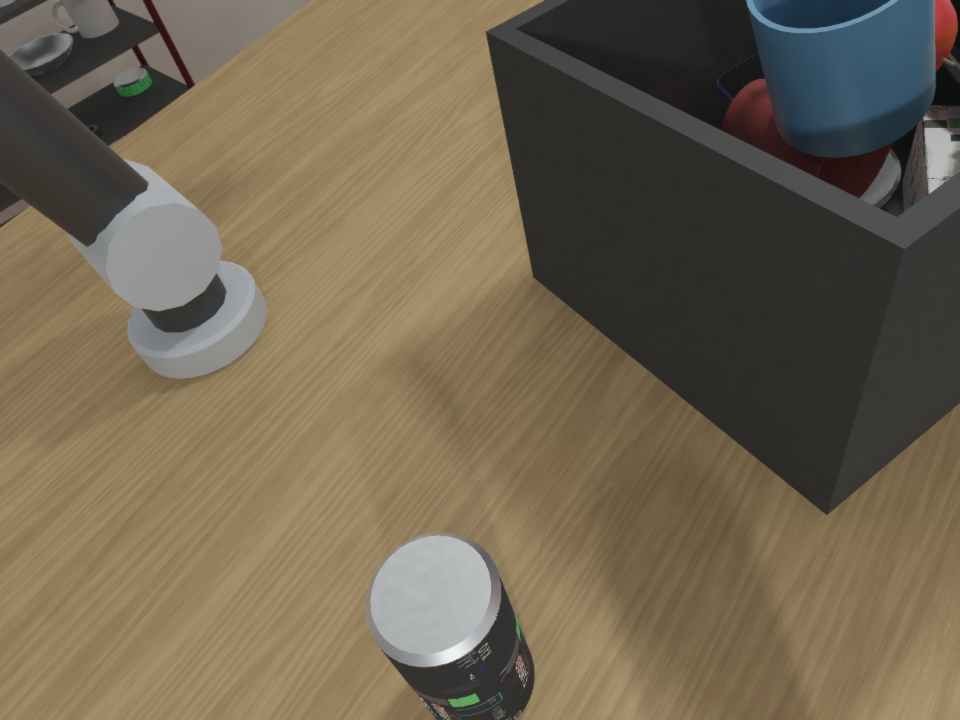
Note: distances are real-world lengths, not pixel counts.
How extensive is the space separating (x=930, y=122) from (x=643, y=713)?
47.1 cm

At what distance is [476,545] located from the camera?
0.377m

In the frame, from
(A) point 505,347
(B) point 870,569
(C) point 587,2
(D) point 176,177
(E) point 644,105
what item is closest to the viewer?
(E) point 644,105

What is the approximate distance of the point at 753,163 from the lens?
365mm

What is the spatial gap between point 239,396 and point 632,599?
0.356 meters

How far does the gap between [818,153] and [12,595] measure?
2.022 ft

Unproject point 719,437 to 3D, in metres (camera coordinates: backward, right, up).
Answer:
(-0.528, 0.163, -0.053)

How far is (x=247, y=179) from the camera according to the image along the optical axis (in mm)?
848

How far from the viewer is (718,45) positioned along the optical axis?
61.0 cm

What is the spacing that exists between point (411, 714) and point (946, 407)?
38.3 cm

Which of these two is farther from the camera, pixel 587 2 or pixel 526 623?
pixel 587 2

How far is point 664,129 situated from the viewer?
1.314 ft

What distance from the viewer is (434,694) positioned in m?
0.377

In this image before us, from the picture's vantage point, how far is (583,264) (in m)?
0.568

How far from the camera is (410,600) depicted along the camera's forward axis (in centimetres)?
36.3

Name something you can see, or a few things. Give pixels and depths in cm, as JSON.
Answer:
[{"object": "can", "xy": [451, 628], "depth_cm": 35.0}]

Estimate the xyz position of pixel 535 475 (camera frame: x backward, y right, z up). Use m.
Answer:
(-0.536, 0.038, -0.080)

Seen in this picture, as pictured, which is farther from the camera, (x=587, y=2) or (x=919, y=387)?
(x=587, y=2)
